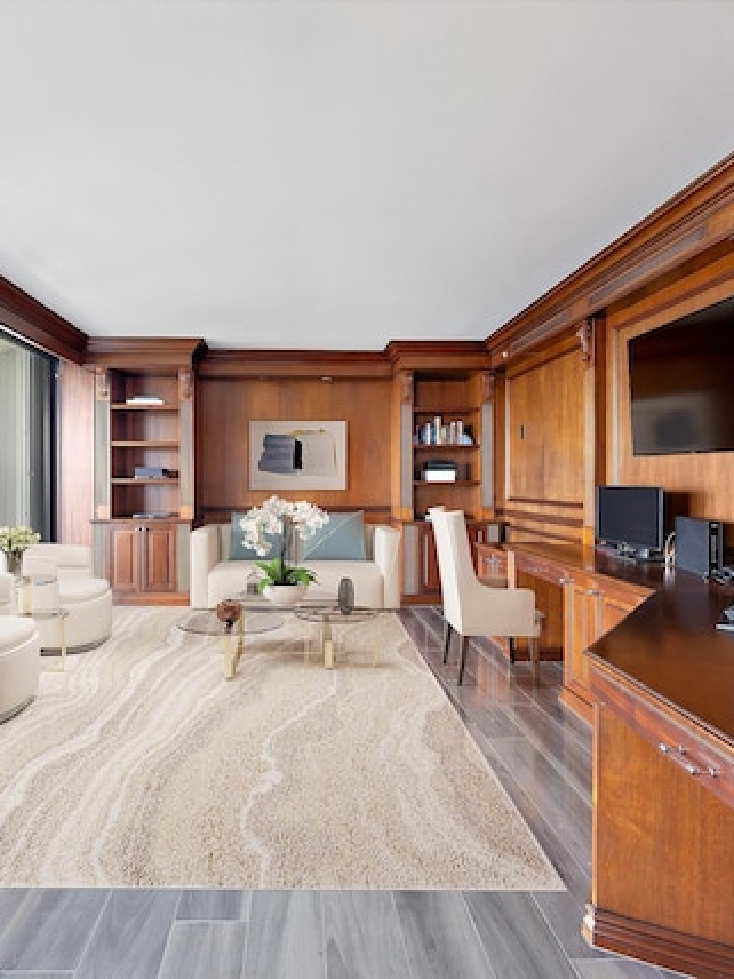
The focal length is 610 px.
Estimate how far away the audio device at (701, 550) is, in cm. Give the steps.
Edge pixels: (702, 518), (702, 578)
Real span ≈ 26.9 cm
Span in the image = 578 - 518 = 60 px
Distance = focal length × real span / span in the image = 610 × 26.9 / 60 = 273.5 cm
